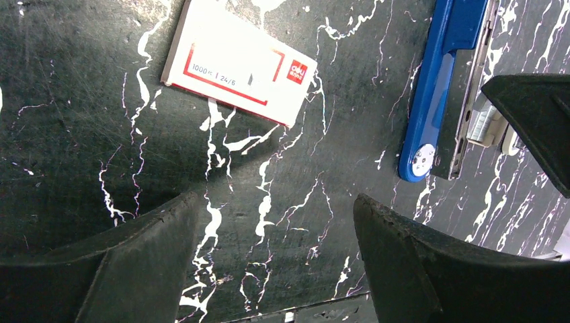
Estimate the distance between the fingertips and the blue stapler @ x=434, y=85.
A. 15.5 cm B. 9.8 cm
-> A.
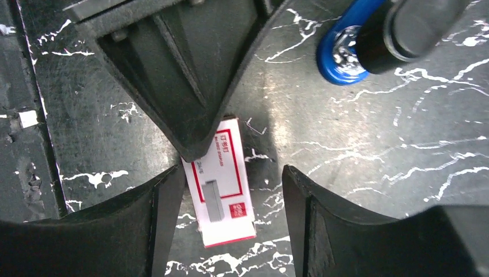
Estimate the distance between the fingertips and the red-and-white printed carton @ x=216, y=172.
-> 1.2 cm
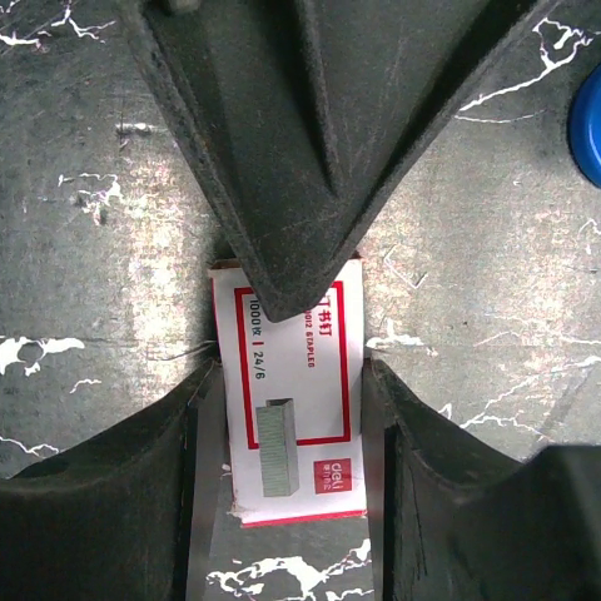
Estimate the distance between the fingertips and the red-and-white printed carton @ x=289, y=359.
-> 1.2 cm
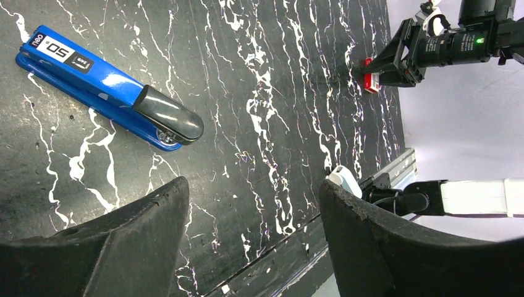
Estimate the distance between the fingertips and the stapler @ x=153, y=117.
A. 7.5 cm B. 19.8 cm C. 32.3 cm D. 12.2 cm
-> D.
